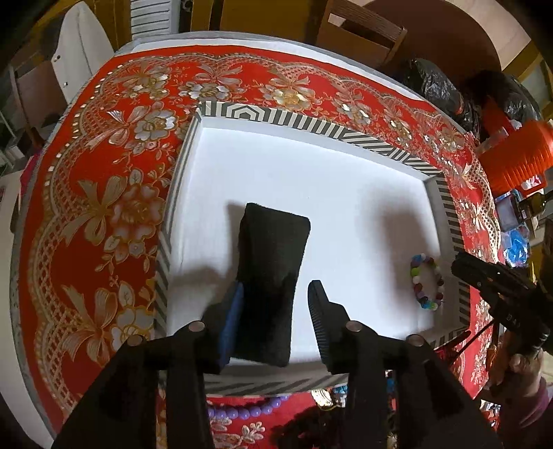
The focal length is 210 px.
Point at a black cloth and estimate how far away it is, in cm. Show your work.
Location: (271, 237)
Endpoints: (237, 280), (295, 289)
Span in pixels = sqrt((295 - 237)^2 + (289 - 280)^2) = 59 px
True span ≈ 3.9 cm
Distance from the camera = focal length * true span / span in pixels = 210 * 3.9 / 59 = 13.9 cm
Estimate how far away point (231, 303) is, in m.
0.098
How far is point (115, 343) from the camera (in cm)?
11.2
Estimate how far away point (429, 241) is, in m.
0.228
